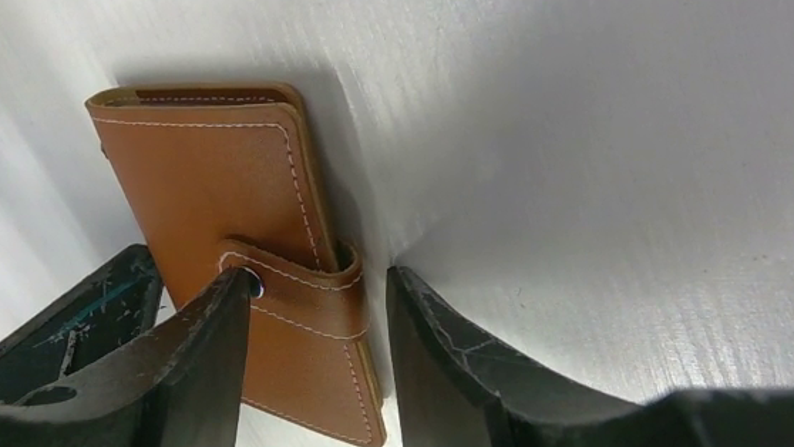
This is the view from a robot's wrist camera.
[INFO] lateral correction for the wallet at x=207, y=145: left
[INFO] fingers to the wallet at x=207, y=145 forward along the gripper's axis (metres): 0.025
